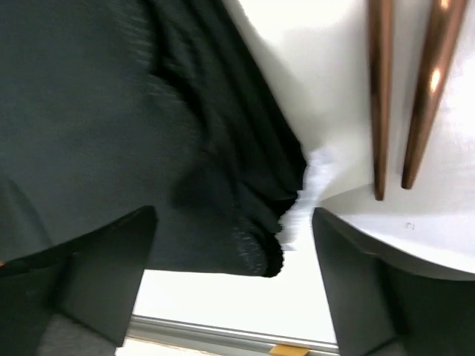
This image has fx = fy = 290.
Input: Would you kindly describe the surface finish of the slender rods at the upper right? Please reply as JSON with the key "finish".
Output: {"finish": "smooth and shiny"}
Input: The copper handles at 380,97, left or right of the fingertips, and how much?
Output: right by 55 mm
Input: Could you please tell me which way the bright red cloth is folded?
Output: The cloth is black, not red.
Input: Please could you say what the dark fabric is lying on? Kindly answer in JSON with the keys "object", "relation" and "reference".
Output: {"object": "dark fabric", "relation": "on", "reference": "white surface"}
